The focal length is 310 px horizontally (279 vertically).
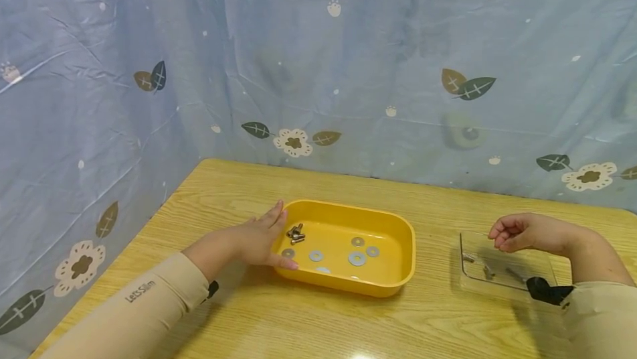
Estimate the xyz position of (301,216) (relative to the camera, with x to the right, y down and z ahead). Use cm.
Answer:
(-3.3, 8.1, 62.8)

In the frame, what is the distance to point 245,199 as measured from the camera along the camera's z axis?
0.695m

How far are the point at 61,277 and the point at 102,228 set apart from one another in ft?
0.294

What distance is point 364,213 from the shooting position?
2.093 feet

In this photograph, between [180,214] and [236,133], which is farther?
[236,133]

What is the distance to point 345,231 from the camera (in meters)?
0.614

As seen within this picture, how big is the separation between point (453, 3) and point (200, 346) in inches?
26.24

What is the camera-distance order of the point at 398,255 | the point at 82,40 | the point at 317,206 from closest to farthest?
the point at 82,40 → the point at 398,255 → the point at 317,206

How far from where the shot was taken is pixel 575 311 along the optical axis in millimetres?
377

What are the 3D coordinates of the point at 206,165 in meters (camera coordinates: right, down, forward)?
(-0.281, -0.039, 0.782)

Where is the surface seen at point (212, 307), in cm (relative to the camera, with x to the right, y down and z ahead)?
(-16.9, 22.5, 50.1)

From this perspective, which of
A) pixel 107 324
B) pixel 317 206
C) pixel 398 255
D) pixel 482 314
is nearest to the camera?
pixel 107 324

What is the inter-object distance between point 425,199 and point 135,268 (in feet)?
1.936

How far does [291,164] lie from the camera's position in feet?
2.545

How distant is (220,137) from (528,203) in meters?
0.722

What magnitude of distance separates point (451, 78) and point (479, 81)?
47 millimetres

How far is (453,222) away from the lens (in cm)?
63.6

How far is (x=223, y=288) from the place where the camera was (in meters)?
0.523

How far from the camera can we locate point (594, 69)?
483mm

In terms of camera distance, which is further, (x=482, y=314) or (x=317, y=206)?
(x=317, y=206)

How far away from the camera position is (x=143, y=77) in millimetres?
552

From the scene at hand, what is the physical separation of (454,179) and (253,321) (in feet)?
1.725
